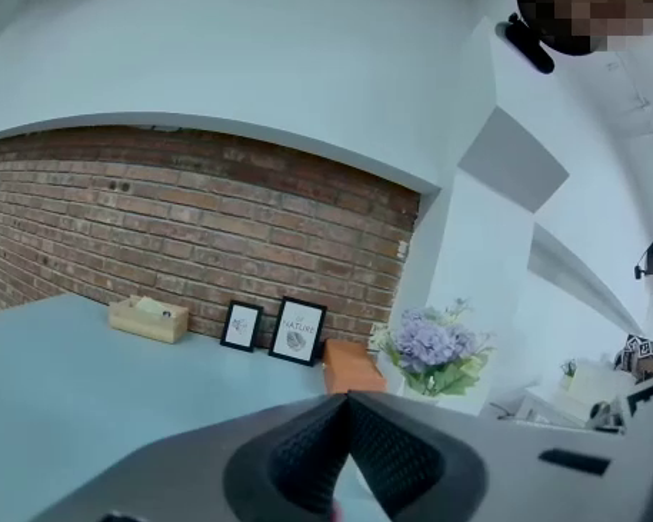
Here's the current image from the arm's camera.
Operator: Work out how far the surface at 492,342 is from the camera's viewpoint.
Robot: ~59.9 cm
Operator: distance camera the surface at 205,348
Robot: ~59.7 cm
Operator: Please report the distance between the lens and the brick wall at 175,228.
Robot: ~66.7 cm
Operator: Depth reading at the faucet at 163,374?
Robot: This image doesn't seem to have a faucet in it.
